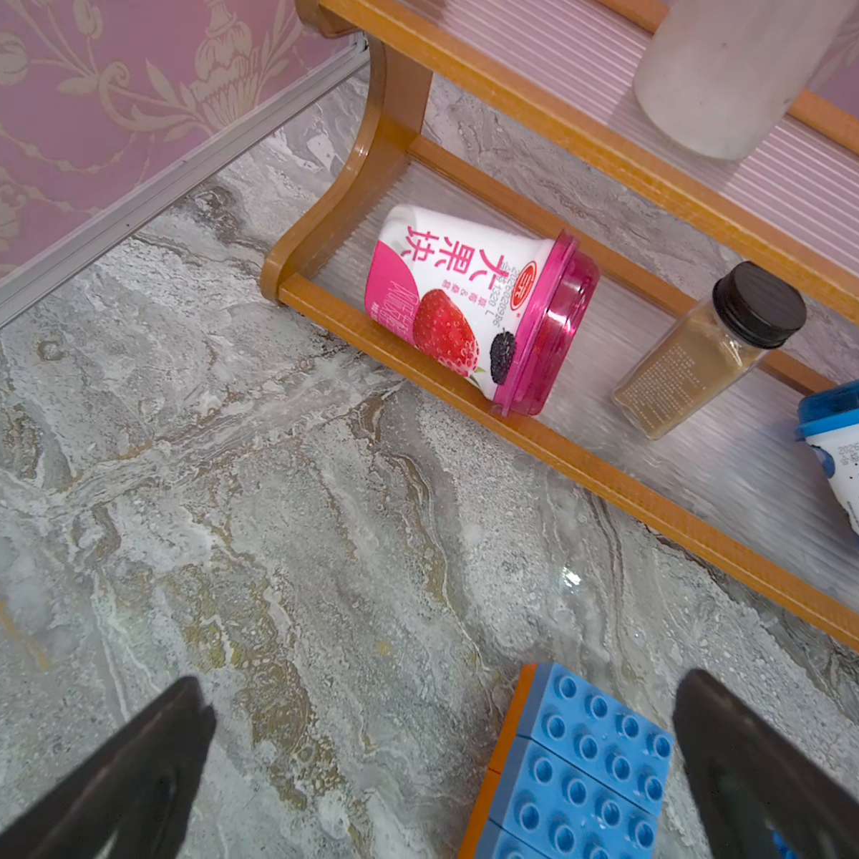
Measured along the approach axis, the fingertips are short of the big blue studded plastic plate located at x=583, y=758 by 5.9 centimetres.
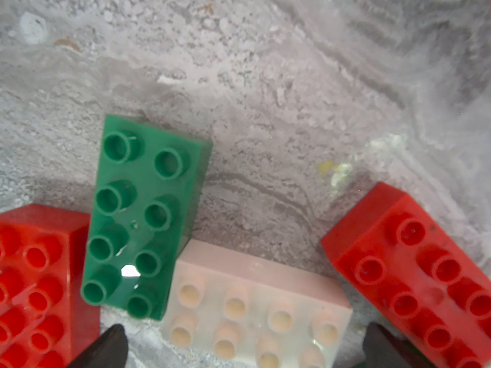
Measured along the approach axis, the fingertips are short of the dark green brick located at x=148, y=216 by 0.7 centimetres.
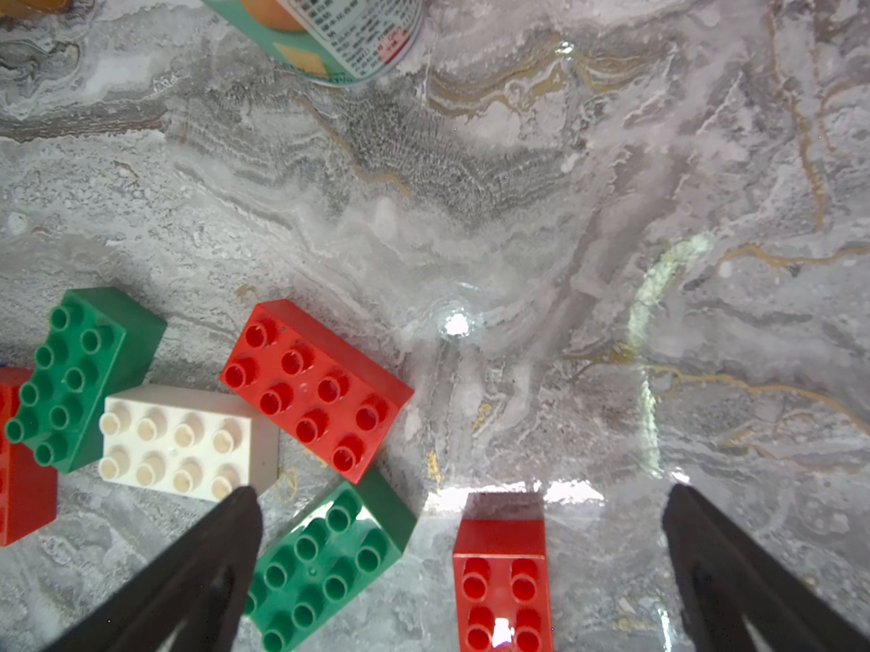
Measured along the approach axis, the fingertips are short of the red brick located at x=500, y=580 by 2.0 centimetres.
